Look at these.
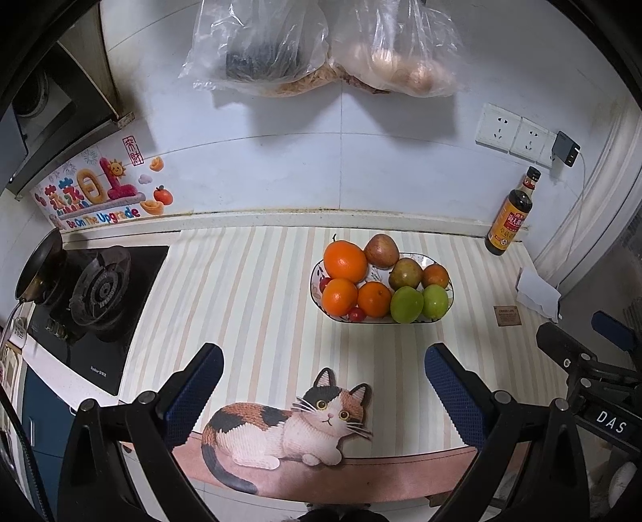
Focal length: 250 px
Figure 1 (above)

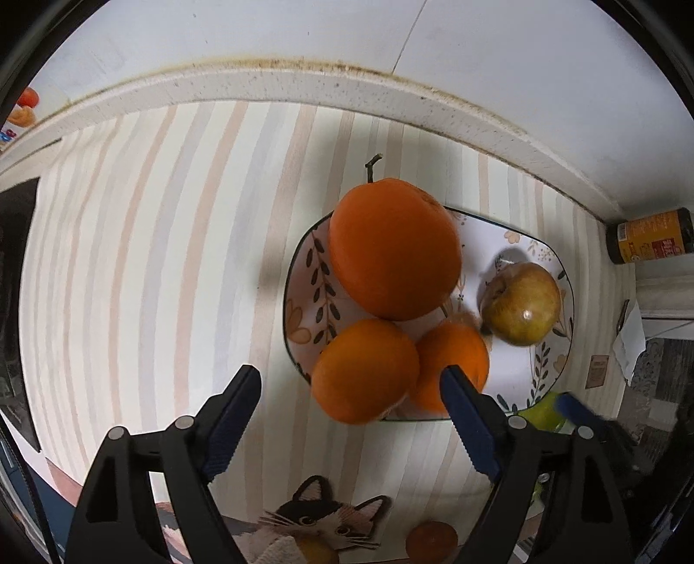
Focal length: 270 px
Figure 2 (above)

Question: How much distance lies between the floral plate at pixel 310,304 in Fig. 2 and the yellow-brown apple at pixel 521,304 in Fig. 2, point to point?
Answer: Approx. 0.148 m.

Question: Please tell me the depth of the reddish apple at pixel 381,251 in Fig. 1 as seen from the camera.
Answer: Approx. 0.444 m.

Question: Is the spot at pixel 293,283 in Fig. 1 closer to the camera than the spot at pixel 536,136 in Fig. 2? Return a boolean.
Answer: False

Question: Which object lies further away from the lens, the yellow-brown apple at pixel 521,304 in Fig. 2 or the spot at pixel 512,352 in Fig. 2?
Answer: The spot at pixel 512,352 in Fig. 2.

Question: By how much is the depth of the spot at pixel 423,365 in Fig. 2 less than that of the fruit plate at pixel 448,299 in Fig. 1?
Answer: 0.247 m.

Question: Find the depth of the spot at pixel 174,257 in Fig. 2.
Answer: Approx. 0.182 m.

